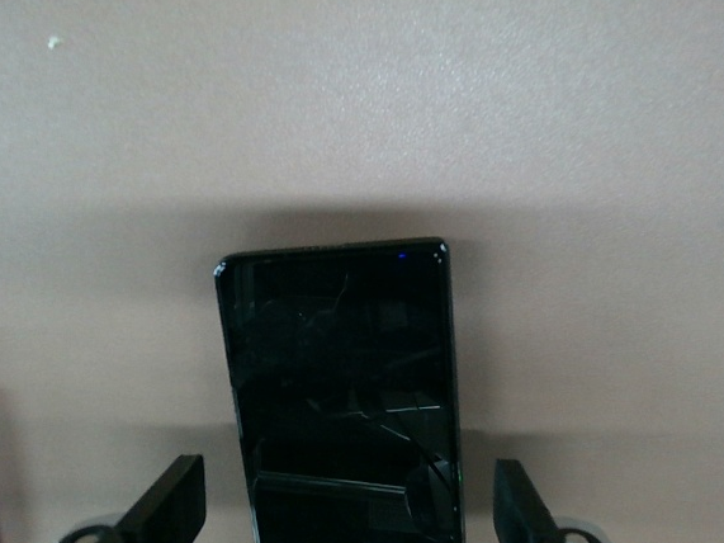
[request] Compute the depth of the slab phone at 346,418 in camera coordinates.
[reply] Looks like 14.0 cm.
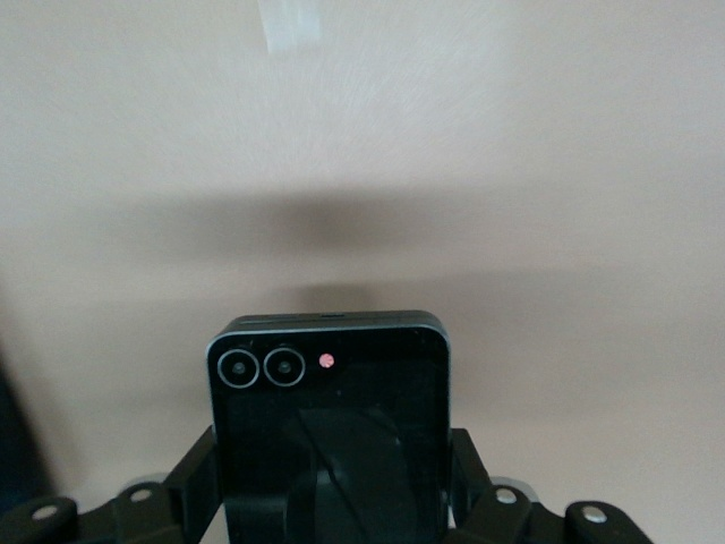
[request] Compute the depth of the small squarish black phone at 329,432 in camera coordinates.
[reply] Looks like 13.1 cm.
